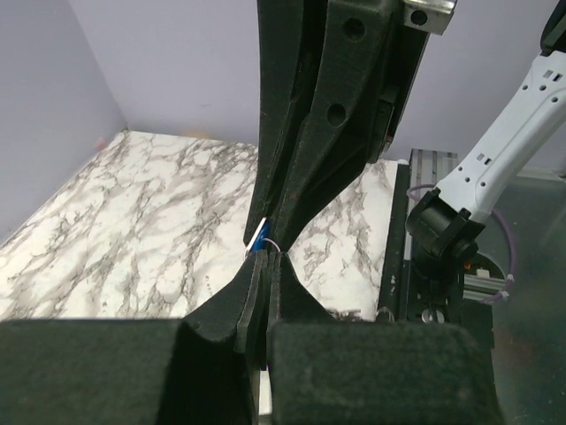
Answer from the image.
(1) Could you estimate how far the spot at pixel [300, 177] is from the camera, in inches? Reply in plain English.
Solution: Looking through the camera, the spot at pixel [300, 177] is about 6.4 inches away.
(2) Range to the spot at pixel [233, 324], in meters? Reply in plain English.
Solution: Relative to the camera, the spot at pixel [233, 324] sits at a depth of 0.074 meters.
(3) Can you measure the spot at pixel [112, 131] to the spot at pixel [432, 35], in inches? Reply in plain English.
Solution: Taking depth into account, the spot at pixel [112, 131] and the spot at pixel [432, 35] are 30.4 inches apart.
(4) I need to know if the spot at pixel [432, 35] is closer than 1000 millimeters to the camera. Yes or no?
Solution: Yes.
